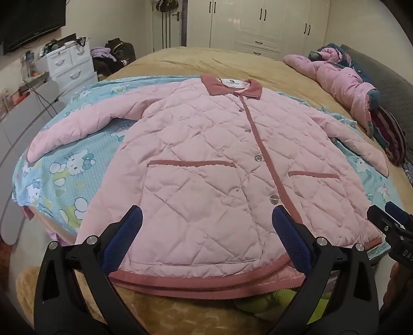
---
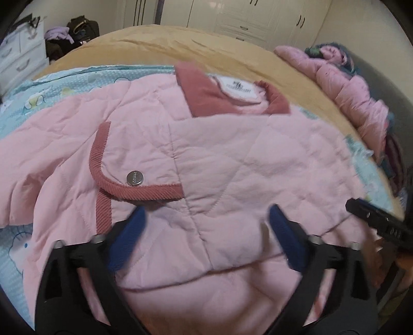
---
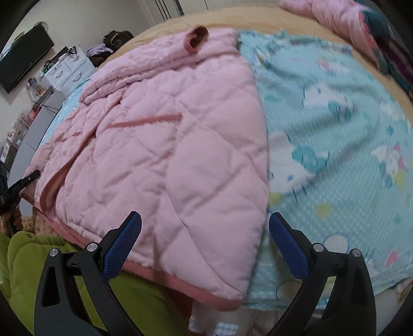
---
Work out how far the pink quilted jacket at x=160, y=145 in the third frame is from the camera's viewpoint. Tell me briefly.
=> Its depth is about 16.6 centimeters.
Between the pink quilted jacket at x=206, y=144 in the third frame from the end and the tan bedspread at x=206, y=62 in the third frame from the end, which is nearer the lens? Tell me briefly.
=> The pink quilted jacket is nearer the lens.
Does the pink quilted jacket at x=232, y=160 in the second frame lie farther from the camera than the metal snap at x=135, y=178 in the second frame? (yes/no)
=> yes
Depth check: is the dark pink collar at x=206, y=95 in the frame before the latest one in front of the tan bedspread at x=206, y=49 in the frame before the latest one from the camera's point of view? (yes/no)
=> yes
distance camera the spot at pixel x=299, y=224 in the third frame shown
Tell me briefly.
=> Close to 11.4 centimeters.
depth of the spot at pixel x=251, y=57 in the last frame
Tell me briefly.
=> Looks like 28.7 centimeters.
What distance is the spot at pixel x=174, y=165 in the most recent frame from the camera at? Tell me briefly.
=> The spot at pixel x=174, y=165 in the most recent frame sits about 14.6 centimeters away.
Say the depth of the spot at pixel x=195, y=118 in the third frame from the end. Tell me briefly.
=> Depth: 37.9 centimeters.
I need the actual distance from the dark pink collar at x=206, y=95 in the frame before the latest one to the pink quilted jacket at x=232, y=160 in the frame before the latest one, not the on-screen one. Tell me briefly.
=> Best guess: 12.9 centimeters.
